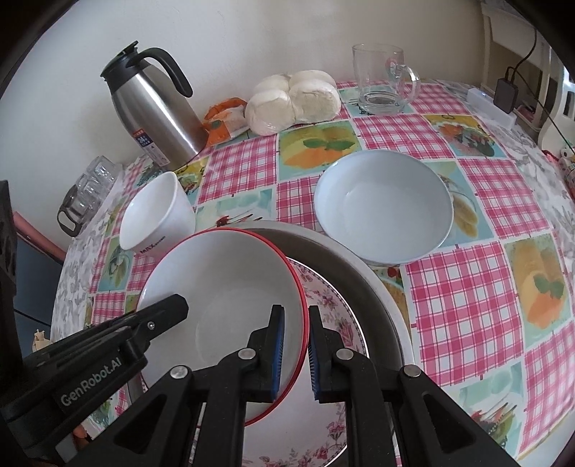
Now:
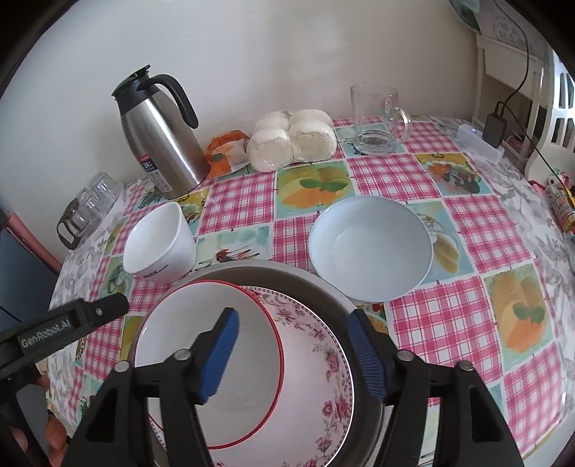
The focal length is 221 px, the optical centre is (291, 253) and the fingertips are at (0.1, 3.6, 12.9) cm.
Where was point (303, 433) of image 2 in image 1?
[312, 416]
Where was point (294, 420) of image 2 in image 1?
[302, 401]
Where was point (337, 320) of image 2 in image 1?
[350, 286]
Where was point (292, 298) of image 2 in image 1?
[298, 262]
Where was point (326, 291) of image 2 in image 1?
[336, 252]
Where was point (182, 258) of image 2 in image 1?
[180, 228]
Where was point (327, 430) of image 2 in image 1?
[340, 414]
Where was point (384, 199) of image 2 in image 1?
[396, 154]
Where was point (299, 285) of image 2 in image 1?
[306, 246]
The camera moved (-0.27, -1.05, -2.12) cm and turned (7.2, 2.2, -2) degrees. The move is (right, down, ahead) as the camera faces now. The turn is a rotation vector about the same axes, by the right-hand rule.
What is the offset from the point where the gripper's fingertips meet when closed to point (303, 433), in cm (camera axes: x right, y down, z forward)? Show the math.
In image 1: (312, 416)
Lens distortion: too large to triangulate
Depth by eye ~ 12.6 cm
Right of the camera ~ 0.9 cm
Down from the camera ~ 13.6 cm
Offset = (right, down, depth) - fingertips = (0.9, 13.6, 12.6) - (0.1, 3.6, 12.9) = (0.8, 10.0, -0.3) cm
Between the fingers? no
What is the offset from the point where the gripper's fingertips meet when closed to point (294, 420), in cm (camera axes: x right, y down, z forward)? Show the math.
In image 1: (302, 401)
Lens distortion: too large to triangulate
Depth by eye ~ 13.5 cm
Right of the camera ~ 0.2 cm
Down from the camera ~ 12.9 cm
Offset = (right, down, depth) - fingertips = (0.2, 12.9, 13.5) - (0.1, 3.6, 12.9) = (0.1, 9.3, 0.6) cm
Between the fingers? no
